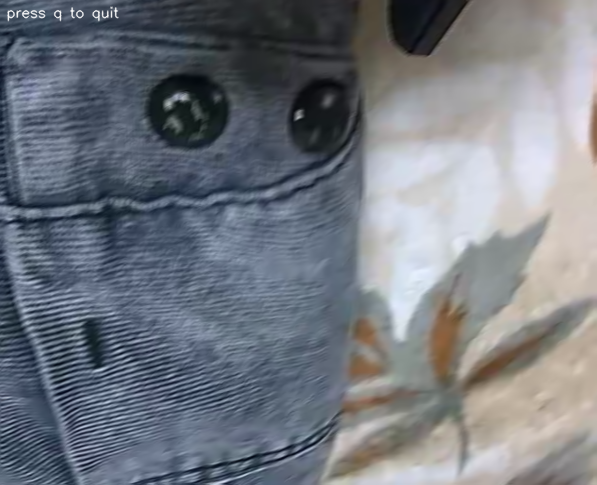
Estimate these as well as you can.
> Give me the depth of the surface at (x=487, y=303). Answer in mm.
204 mm.
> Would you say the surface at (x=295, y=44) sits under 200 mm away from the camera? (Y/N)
Y.
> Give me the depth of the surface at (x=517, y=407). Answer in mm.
254 mm.
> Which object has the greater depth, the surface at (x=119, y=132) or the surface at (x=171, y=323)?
The surface at (x=171, y=323).
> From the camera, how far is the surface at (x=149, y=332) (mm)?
117 mm.
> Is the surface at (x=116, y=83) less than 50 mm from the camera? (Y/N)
N.
